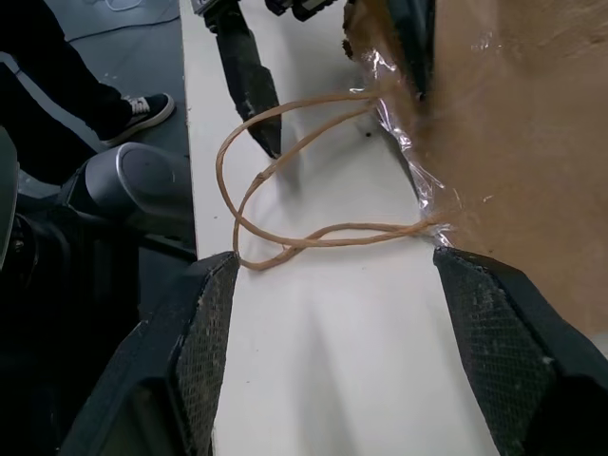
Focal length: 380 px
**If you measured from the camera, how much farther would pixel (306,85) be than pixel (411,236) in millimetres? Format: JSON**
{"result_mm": 55}

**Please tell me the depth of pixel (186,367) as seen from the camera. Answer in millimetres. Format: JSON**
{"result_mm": 64}

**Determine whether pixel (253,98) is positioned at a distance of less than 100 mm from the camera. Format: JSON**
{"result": false}

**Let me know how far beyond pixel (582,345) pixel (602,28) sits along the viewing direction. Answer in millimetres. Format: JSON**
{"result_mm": 80}

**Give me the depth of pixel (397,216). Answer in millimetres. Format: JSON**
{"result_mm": 196}

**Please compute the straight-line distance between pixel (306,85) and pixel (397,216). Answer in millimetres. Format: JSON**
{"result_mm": 115}

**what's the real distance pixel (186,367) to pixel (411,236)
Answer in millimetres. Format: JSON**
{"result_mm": 155}

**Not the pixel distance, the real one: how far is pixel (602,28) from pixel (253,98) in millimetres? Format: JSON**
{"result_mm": 146}

